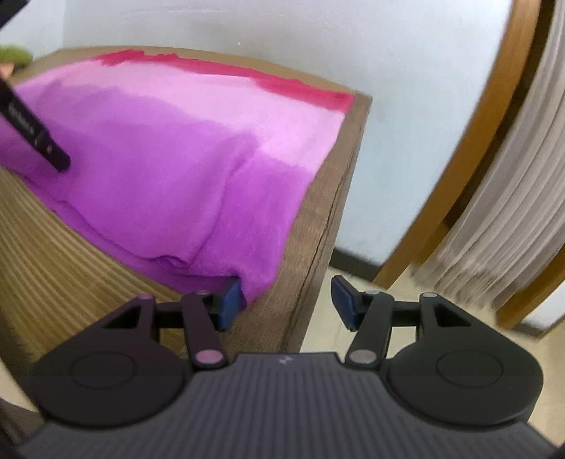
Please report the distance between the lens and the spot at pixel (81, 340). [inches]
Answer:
From the lens, the spot at pixel (81, 340) is about 2.2 in away.
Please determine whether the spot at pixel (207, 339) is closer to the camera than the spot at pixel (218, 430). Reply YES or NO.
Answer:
NO.
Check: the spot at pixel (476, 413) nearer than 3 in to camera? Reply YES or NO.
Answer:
YES.
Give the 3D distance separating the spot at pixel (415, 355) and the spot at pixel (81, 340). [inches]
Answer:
The spot at pixel (415, 355) and the spot at pixel (81, 340) are 3.7 in apart.
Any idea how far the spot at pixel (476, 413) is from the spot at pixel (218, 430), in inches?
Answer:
The Euclidean distance from the spot at pixel (476, 413) to the spot at pixel (218, 430) measures 2.1 in.
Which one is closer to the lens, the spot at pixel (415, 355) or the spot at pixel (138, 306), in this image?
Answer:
For the spot at pixel (415, 355) versus the spot at pixel (138, 306), closer to the camera is the spot at pixel (415, 355).
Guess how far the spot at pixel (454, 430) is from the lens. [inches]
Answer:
As far as I can tell, the spot at pixel (454, 430) is 1.3 in from the camera.
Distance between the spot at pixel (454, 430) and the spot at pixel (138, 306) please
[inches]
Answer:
The distance of the spot at pixel (454, 430) from the spot at pixel (138, 306) is about 4.0 in.
